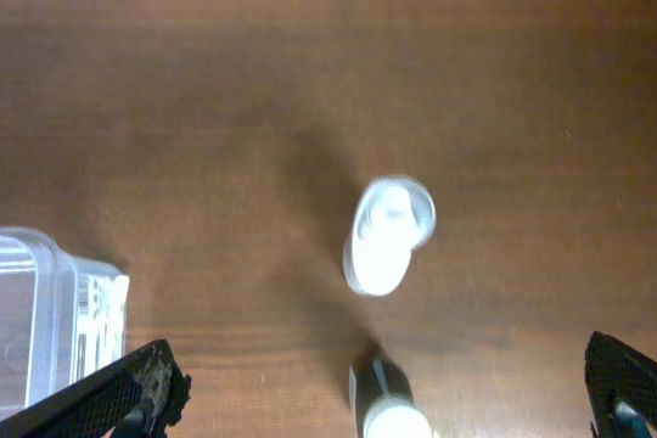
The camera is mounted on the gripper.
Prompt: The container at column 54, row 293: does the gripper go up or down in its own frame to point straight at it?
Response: down

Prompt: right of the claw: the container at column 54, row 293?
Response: no

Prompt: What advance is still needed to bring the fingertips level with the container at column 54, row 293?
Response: 0.081 m

